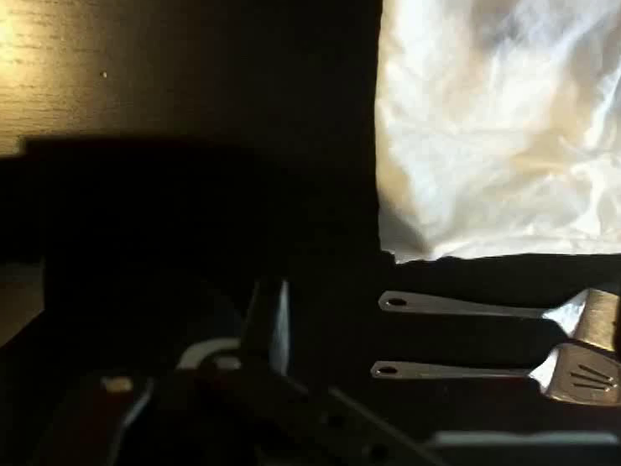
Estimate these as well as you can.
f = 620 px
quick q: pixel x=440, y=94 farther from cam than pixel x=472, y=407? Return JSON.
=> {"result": false}
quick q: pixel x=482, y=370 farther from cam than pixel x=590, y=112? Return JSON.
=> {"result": true}
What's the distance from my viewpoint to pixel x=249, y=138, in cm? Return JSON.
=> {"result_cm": 45.1}
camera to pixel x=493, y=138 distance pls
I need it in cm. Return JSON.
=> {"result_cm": 44.7}
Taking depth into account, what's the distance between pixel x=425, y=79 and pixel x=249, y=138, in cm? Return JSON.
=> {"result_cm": 13.3}
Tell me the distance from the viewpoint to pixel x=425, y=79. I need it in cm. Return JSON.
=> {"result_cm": 42.9}
